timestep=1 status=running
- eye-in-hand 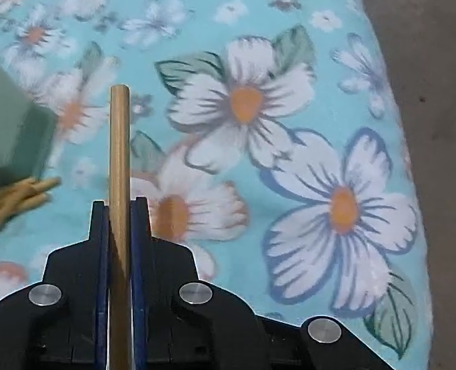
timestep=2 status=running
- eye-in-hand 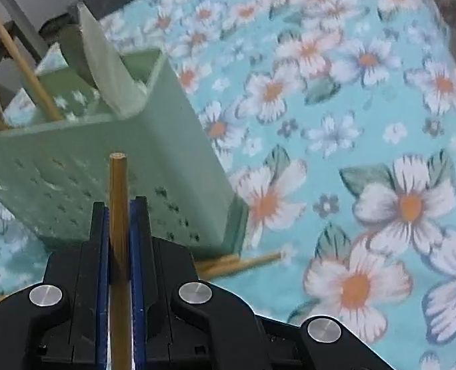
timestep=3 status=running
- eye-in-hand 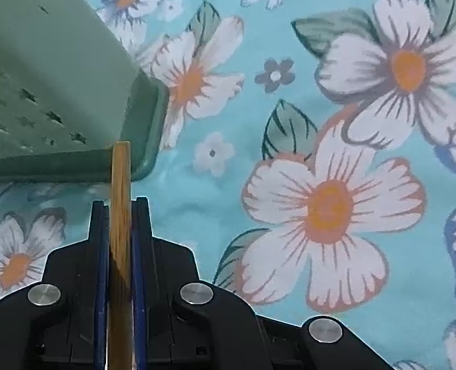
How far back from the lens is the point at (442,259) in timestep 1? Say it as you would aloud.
five hundred eighty-seven millimetres
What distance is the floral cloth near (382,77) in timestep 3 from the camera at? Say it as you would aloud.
one hundred fifty-two millimetres
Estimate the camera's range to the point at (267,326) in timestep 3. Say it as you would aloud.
eighty-four millimetres
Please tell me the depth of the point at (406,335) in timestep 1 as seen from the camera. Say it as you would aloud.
one hundred thirty-five millimetres
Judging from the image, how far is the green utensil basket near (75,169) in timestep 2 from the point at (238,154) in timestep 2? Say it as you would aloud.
one hundred forty-eight millimetres
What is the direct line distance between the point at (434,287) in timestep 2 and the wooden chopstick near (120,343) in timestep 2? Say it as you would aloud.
one hundred eighty-seven millimetres
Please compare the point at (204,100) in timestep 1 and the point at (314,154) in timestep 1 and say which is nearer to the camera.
the point at (314,154) in timestep 1
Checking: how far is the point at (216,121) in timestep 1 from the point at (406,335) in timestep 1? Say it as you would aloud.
one hundred twenty-three millimetres
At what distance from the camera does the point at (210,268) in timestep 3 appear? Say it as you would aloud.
one hundred fifty-five millimetres
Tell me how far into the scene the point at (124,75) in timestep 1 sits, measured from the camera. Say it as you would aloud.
two hundred fifteen millimetres
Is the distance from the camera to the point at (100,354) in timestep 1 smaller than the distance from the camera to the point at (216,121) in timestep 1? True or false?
true
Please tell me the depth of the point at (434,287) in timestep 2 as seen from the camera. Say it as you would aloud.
two hundred sixteen millimetres
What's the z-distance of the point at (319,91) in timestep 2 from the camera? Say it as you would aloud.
three hundred forty-one millimetres
